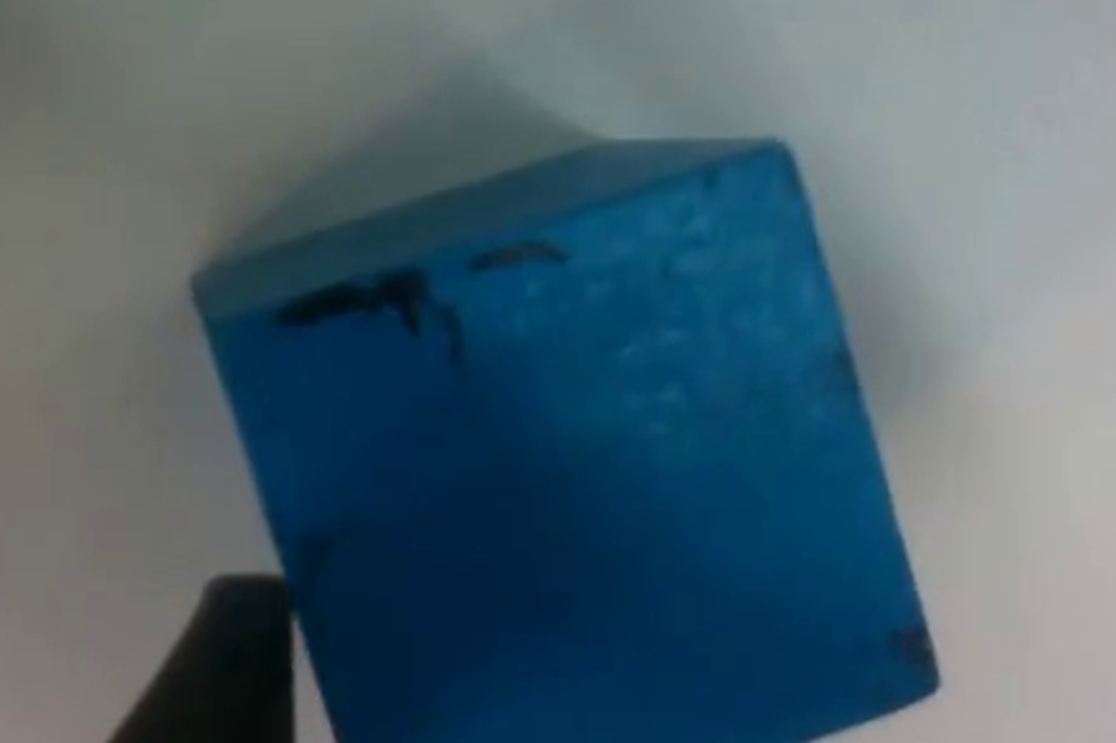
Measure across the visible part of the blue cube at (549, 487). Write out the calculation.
Physical span ~ 4.9 cm
Opposite edges: (284, 573), (859, 389)
Span in pixels = sqrt((859 - 284)**2 + (573 - 389)**2) = 604 px
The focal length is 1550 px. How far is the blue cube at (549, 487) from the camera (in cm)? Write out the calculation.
Depth = focal length * physical span / span in pixels = 1550 * 4.9 / 604 = 12.6 cm
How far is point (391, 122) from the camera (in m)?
0.17
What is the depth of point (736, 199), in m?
0.13
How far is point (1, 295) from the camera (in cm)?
16.8
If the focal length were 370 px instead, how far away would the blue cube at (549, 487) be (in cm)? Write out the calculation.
Depth = focal length * physical span / span in pixels = 370 * 4.9 / 604 = 3.0 cm
